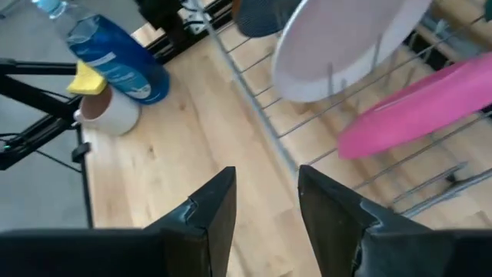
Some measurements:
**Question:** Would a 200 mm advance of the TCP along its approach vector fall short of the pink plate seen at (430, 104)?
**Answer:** No

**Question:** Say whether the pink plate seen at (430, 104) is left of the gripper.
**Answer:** No

